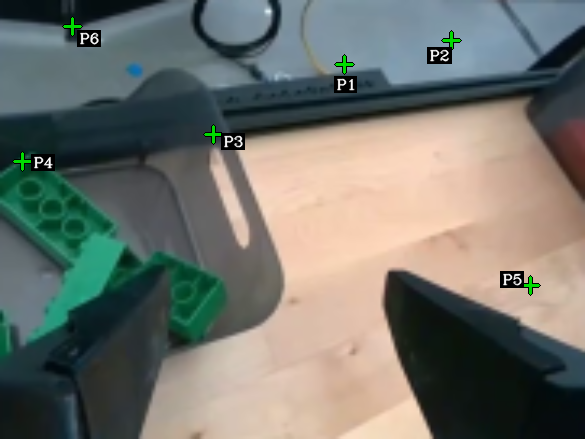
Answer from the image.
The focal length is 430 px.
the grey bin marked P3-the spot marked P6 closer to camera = the grey bin marked P3
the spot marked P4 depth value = 0.22 m
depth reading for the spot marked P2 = 2.08 m
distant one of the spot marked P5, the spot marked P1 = the spot marked P1
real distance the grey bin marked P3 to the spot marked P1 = 1.59 m
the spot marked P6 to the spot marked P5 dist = 1.37 m
